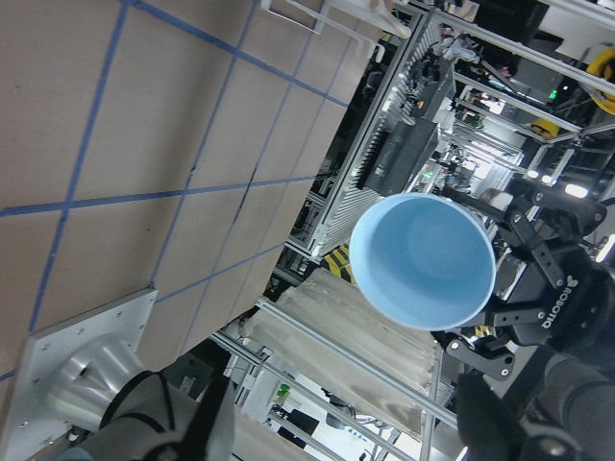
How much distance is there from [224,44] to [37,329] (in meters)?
0.47

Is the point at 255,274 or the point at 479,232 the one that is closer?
the point at 479,232

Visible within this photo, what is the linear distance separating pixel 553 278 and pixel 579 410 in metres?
0.16

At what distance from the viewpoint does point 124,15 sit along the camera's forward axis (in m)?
0.46

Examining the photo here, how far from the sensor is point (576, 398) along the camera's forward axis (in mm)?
399

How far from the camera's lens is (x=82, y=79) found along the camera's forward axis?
0.46 metres

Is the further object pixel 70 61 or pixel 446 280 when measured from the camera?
pixel 70 61

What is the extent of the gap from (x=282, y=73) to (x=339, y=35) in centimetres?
23.7

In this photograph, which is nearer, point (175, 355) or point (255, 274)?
point (175, 355)

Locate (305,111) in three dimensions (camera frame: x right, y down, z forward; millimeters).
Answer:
(-12, -283, 1048)

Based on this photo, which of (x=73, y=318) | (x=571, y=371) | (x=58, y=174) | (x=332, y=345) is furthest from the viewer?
(x=332, y=345)

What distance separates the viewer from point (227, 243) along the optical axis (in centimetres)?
103.7

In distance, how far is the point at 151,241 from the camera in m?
0.73

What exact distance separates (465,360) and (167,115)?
1.590 ft

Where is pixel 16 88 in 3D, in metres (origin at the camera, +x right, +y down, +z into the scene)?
(-0.263, -0.129, 0.397)

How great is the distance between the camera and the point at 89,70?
0.46 m

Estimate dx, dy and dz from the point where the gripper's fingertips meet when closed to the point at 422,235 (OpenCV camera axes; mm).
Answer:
(66, -55, 153)

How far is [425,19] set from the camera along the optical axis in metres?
1.77

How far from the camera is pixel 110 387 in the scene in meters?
0.67

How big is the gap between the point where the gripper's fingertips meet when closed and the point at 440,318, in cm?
14.9

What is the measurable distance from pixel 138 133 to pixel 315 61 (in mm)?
502

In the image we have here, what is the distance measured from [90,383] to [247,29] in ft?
1.90

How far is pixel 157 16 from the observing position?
501mm

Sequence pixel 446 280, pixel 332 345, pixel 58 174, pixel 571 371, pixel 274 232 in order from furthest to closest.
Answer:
pixel 332 345 → pixel 274 232 → pixel 58 174 → pixel 571 371 → pixel 446 280

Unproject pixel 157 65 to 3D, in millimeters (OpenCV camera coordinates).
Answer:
(-185, -202, 539)

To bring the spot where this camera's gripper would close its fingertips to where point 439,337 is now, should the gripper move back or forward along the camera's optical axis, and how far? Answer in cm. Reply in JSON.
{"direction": "forward", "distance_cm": 18.5}

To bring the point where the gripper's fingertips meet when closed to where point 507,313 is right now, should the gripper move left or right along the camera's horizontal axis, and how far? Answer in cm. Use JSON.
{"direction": "right", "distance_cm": 13.1}
